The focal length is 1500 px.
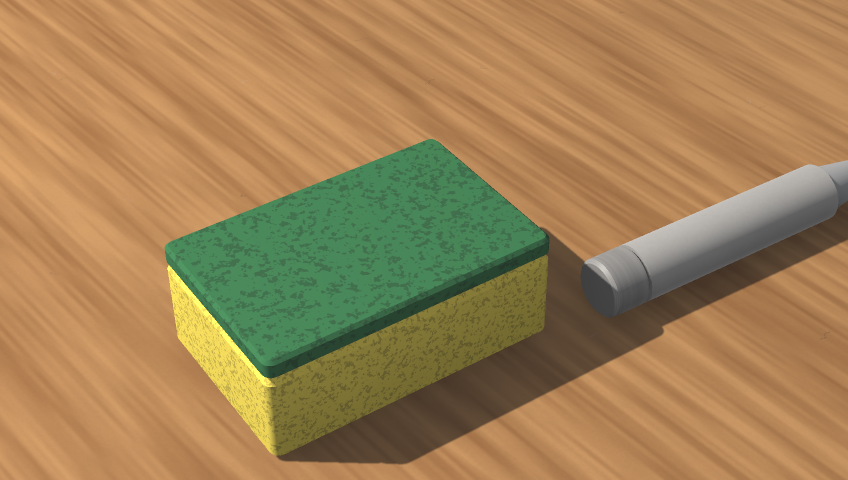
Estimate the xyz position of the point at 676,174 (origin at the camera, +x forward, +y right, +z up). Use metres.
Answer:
(0.469, 0.079, 0.020)

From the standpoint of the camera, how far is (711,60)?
0.520m

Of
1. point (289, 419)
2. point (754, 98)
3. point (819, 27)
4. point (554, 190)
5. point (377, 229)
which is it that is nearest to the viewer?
point (289, 419)

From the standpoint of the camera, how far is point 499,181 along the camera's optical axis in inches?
18.38

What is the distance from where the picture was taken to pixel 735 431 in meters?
0.384

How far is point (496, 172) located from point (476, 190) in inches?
2.53

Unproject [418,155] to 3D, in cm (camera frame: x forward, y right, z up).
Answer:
(42.0, -0.2, 2.4)

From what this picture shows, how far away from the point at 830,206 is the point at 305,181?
159 millimetres

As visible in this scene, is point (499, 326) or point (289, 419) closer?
point (289, 419)

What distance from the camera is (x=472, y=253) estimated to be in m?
0.387

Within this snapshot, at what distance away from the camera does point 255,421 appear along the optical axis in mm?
377

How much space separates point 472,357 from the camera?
39.9 centimetres

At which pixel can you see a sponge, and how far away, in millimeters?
[356,292], 375 millimeters

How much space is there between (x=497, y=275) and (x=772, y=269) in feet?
0.309

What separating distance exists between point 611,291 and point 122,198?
15.6 cm

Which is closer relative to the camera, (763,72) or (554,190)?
(554,190)

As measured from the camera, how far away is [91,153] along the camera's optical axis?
480 millimetres

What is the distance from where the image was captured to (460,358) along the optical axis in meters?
0.397
